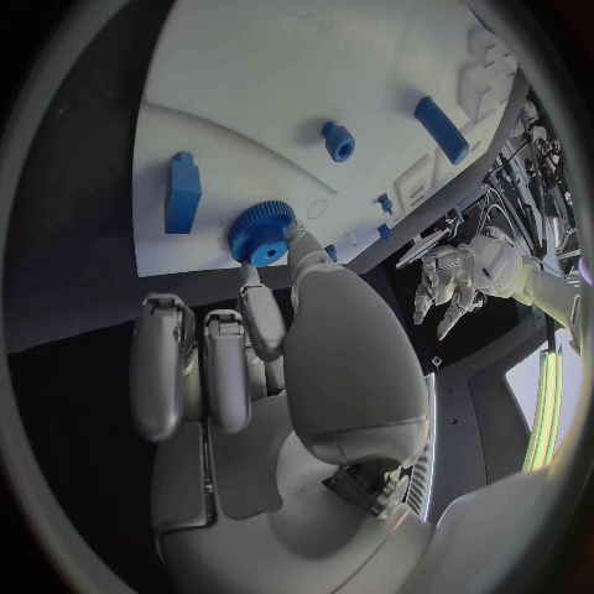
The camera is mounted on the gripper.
[request] How far away from the viewer does the blue rectangular block at pixel column 183, row 193 sit in meters? Digits only.
[reply] 0.050
[request] How far away from the viewer does the small flanged blue bushing at pixel column 337, row 139 sit in meters? Digits only.
[reply] 0.061
[request] How far away from the viewer does the blue gear at pixel column 261, row 230 sit in meters? Digits only.
[reply] 0.114
[request] How far away from the viewer does point column 245, row 180 sit in meters? Digits only.
[reply] 0.088
[request] How far away from the viewer does point column 401, row 147 sit in meters? Digits only.
[reply] 0.095
